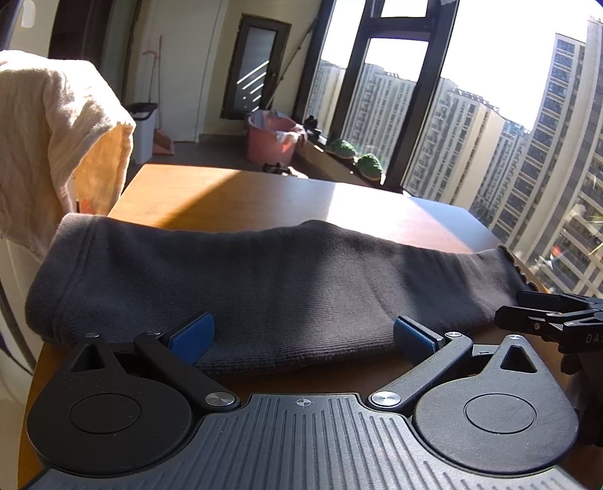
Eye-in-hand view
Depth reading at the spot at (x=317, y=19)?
Estimated at 1.92 meters.
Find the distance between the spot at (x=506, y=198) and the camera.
Somewhere near 0.98 meters.
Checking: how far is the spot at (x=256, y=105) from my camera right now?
Approximately 2.31 meters.
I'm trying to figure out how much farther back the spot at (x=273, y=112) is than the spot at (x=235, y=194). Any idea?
Depth difference is 1.84 meters.
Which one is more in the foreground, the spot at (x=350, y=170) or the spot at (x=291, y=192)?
The spot at (x=291, y=192), by the look of it.
